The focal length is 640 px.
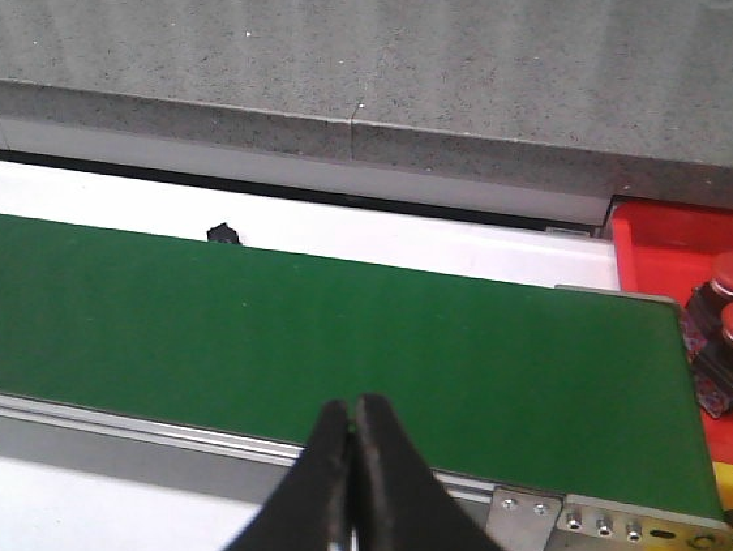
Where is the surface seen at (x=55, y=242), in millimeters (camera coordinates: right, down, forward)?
(-217, -23, 446)

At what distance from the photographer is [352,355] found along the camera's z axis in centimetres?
37.5

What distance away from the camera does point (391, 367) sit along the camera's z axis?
370 mm

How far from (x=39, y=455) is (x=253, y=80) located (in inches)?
13.72

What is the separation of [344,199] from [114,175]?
0.771 ft

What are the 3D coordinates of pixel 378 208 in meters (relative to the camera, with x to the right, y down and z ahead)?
(0.011, -0.062, 0.594)

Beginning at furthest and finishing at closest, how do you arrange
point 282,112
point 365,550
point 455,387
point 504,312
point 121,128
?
point 121,128
point 282,112
point 504,312
point 455,387
point 365,550

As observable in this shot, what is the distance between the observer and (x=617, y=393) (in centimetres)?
36.1

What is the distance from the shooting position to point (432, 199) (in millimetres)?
576

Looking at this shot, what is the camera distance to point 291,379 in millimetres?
362

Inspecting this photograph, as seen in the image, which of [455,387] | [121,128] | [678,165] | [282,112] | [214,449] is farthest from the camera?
[121,128]

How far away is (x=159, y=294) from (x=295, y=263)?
90 millimetres

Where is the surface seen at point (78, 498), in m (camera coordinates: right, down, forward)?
(-0.170, 0.132, 0.381)

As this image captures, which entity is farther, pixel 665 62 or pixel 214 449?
pixel 665 62

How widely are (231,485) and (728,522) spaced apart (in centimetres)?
26.2

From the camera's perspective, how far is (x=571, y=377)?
36.8cm

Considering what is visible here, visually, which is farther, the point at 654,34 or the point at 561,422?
the point at 654,34

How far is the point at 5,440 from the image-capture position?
40.8 cm

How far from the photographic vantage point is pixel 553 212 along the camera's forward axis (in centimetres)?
55.8

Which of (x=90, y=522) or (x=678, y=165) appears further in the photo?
(x=678, y=165)

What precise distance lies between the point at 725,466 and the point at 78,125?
573mm

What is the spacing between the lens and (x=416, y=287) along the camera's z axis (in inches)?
16.43

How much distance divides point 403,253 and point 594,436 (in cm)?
24.6
